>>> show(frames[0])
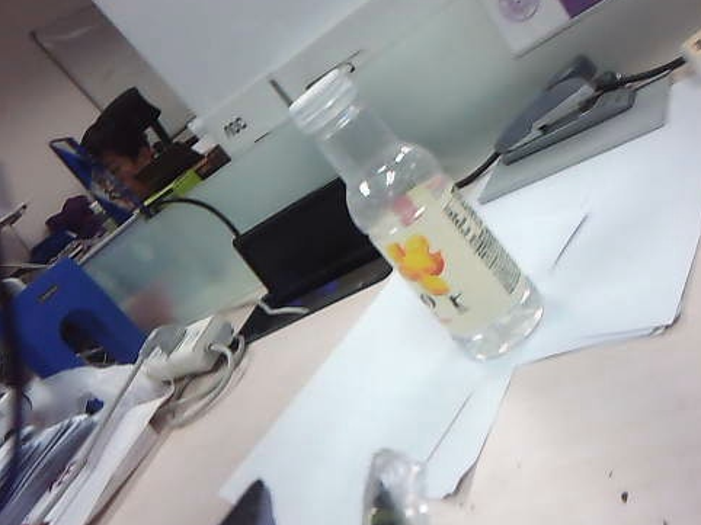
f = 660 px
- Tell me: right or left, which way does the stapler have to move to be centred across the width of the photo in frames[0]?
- Left
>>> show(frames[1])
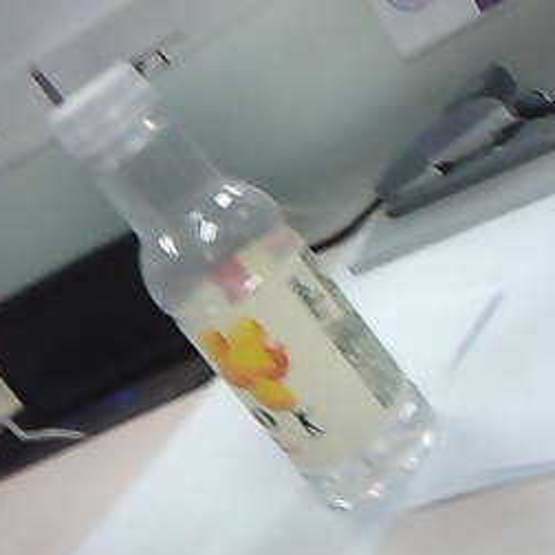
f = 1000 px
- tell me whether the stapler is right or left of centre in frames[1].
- Right
